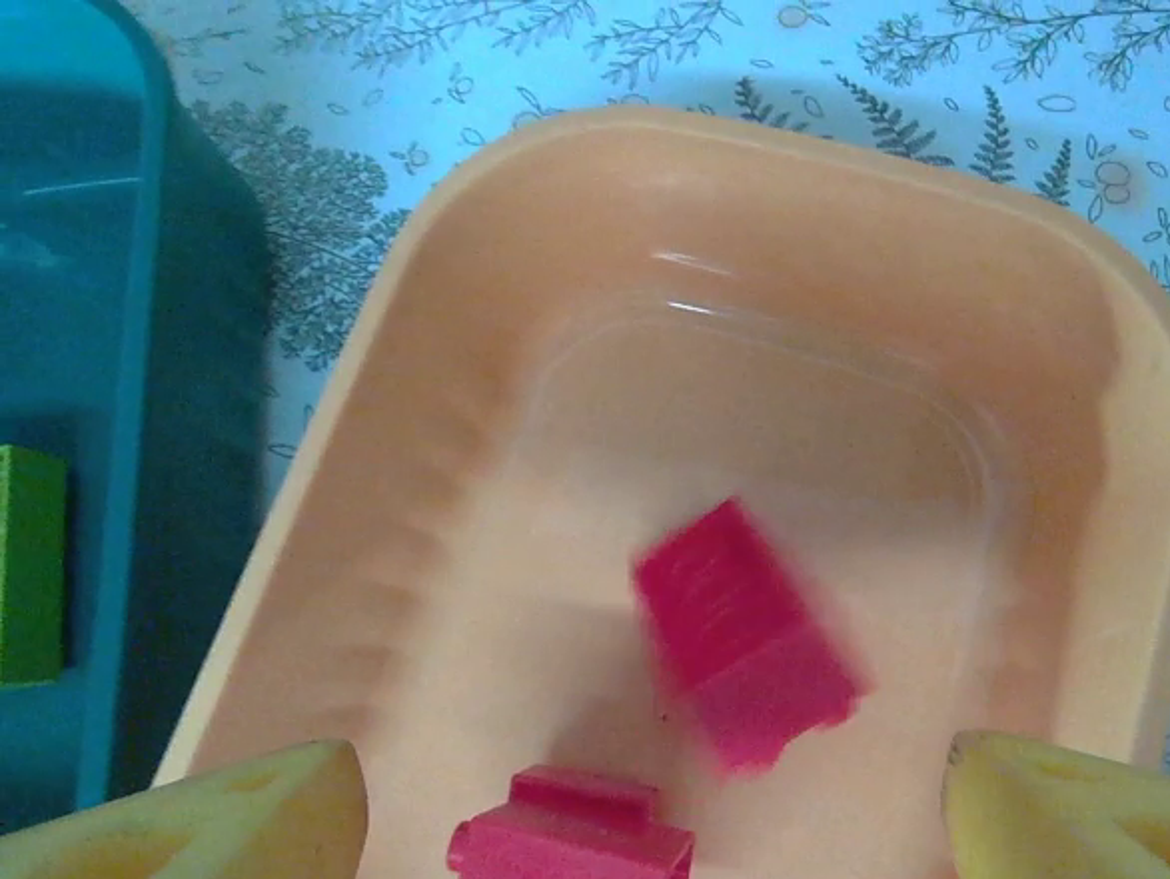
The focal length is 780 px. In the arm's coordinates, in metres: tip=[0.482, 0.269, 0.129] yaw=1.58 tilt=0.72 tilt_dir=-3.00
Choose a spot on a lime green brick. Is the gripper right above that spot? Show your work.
Lime green brick: pixel (32, 478)
Where the gripper would land: (699, 734)
Error right in the picture ≈ -0.180 m
Error up in the picture ≈ 0.070 m
Picture right, in the arm's axes = (cos(yaw), sin(yaw)) = (cos(1.58), sin(1.58)) = (-0.009, 1.000)
Picture up, in the arm's axes = (-sin(yaw), cos(yaw)) = (-1.000, -0.009)
Move = error right * picture right + error up * picture up = -0.180 * (-0.009, 1.000) + 0.070 * (-1.000, -0.009) = (-0.068, -0.181) m
Goal = tip + move = (0.482, 0.269) + (-0.068, -0.181) = (0.414, 0.088) m
Length of the move = sqrt((-0.068)^2 + (-0.181)^2) = 0.193 m
Lined up (within 0.02 m)? 0.193 >= 0.02, so no
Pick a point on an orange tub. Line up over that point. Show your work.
Orange tub: pixel (649, 314)
Where the gripper would land: (699, 734)
Error right in the picture ≈ -0.009 m
Error up in the picture ≈ 0.110 m
Picture right, in the arm's axes = (cos(yaw), sin(yaw)) = (cos(1.58), sin(1.58)) = (-0.009, 1.000)
Picture up, in the arm's axes = (-sin(yaw), cos(yaw)) = (-1.000, -0.009)
Move = error right * picture right + error up * picture up = -0.009 * (-0.009, 1.000) + 0.110 * (-1.000, -0.009) = (-0.110, -0.010) m
Goal = tip + move = (0.482, 0.269) + (-0.110, -0.010) = (0.372, 0.259) m
Length of the move = sqrt((-0.110)^2 + (-0.010)^2) = 0.110 m
Lined up before the move (within 0.02 m)? 0.110 >= 0.02, so no
